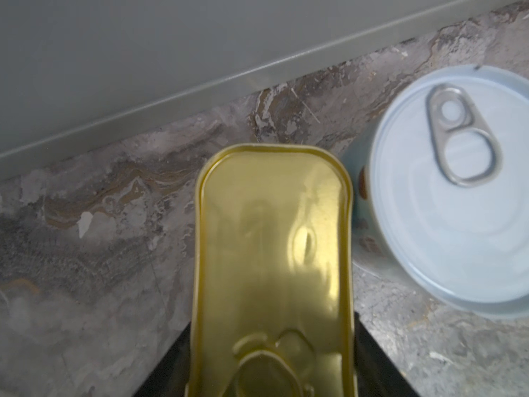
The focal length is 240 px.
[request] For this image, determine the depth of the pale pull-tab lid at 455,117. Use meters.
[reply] Roughly 0.080 meters.
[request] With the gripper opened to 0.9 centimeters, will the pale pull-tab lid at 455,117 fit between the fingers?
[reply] No
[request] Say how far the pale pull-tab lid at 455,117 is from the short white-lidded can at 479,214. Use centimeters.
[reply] The distance is about 3.1 centimeters.
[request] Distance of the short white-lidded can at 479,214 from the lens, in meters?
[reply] Maybe 0.075 meters.
